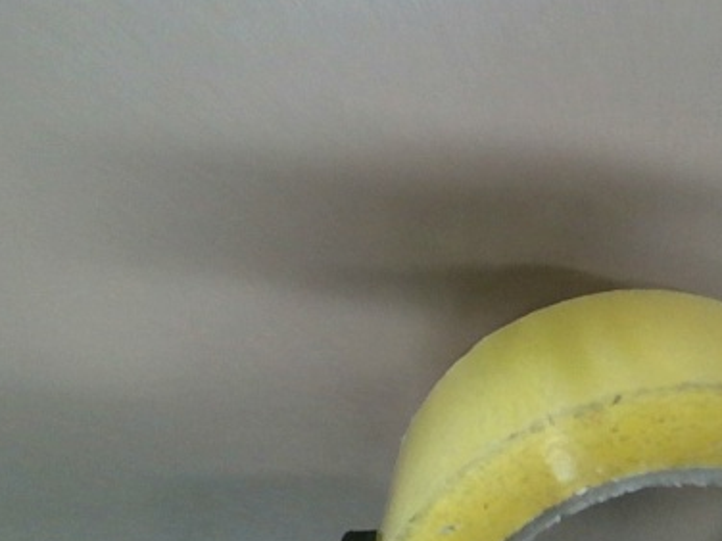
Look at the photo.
How far does the camera sit from the tape at (692, 499)? Use meters. Answer in a sentence.
It's 0.189 m away.
Compute the depth of the spot at (509, 52) in camera coordinates. Use meters. Answer in a sentence.
It's about 0.160 m away.
How far is the spot at (569, 325) located from the tape at (692, 499)? Use meters. Tell me briefly.
Close to 0.081 m.
How far does the camera sit from the spot at (206, 229)? Use meters. Tell me briefly.
Close to 0.178 m.
What's the distance to the spot at (555, 194) from the camera position? Use meters. Answer in a sentence.
The camera is 0.168 m from the spot at (555, 194).
How far is the spot at (319, 405) from where the picture was taken? Use meters. Tell me briefly.
Close to 0.190 m.
How far is the spot at (504, 365) from where the picture was taken? Use meters. Answer in a sentence.
Its depth is about 0.145 m.
